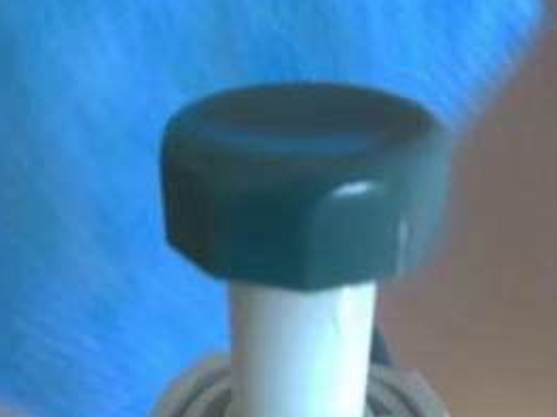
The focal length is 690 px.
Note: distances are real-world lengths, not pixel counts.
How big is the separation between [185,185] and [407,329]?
0.322 metres

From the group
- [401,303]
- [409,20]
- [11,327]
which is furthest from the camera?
[401,303]

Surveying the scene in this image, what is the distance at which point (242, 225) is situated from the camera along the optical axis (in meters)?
0.066

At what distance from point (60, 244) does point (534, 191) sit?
265mm

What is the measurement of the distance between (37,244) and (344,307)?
0.768 ft

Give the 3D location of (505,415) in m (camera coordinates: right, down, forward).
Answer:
(0.141, 0.129, 0.419)

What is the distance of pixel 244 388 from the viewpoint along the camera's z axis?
7.6 cm

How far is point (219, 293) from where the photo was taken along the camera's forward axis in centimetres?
31.9

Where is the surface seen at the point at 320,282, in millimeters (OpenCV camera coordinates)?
(4, 7, 67)

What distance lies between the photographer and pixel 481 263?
0.391 meters

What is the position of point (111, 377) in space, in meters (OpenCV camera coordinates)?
(-0.076, 0.077, 0.303)

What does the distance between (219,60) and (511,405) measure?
27.9 centimetres

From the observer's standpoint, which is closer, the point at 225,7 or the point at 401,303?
the point at 225,7

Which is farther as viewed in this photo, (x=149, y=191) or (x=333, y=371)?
(x=149, y=191)

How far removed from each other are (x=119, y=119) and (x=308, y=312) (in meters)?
0.232

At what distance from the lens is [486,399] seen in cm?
41.0

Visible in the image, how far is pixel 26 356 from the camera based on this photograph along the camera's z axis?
0.286m

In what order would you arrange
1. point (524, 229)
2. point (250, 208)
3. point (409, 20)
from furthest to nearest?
point (524, 229), point (409, 20), point (250, 208)

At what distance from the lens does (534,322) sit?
16.41 inches

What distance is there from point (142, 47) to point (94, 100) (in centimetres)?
3.0

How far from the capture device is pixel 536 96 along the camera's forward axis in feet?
1.272

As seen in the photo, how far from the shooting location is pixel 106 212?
291mm

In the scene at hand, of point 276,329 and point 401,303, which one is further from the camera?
point 401,303
